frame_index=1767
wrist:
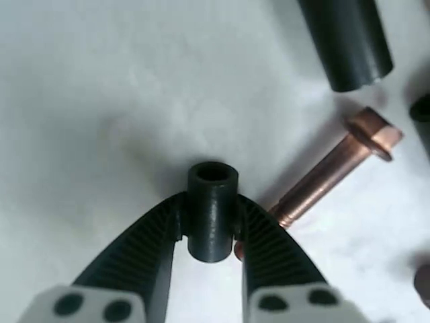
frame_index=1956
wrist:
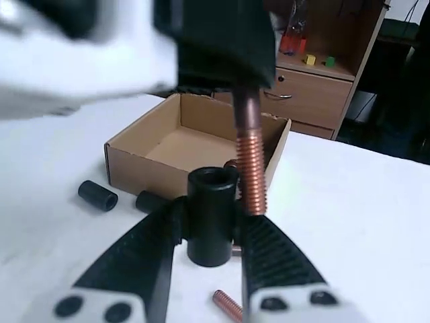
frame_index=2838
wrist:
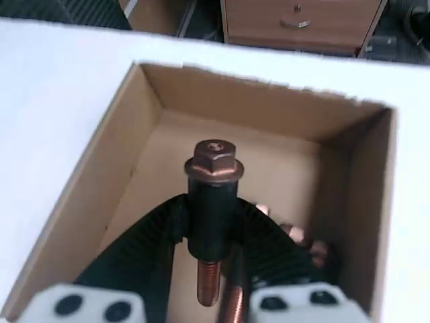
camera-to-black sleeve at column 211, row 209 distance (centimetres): 12.4
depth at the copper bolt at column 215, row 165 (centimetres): 11.7
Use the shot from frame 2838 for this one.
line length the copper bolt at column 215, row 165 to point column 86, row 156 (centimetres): 10.2
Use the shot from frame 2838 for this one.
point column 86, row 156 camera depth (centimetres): 18.2
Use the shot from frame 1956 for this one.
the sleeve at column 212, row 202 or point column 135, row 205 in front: sleeve at column 212, row 202
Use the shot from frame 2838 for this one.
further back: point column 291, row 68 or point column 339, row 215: point column 291, row 68
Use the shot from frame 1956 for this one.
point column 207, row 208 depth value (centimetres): 12.0
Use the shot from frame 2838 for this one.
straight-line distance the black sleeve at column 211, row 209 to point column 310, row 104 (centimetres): 10.5
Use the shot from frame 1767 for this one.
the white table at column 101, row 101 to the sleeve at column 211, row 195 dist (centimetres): 6.6
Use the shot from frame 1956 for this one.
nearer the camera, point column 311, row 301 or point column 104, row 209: point column 311, row 301
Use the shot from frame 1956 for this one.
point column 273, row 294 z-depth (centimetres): 7.8
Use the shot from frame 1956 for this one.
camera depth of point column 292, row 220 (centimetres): 31.0
